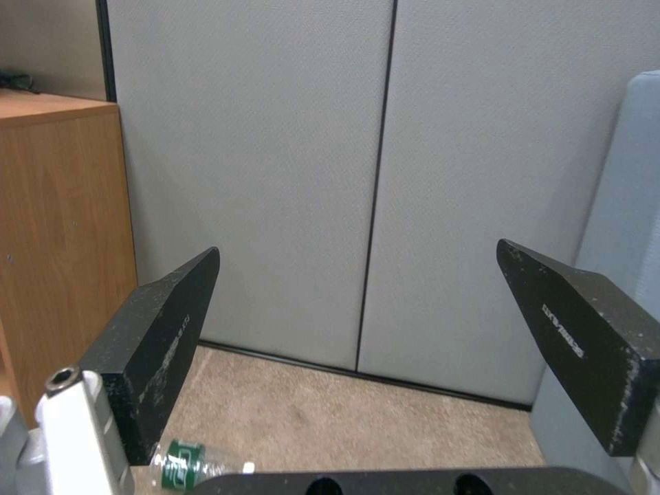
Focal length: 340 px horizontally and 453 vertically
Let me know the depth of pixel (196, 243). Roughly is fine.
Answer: I'd estimate 27 in.
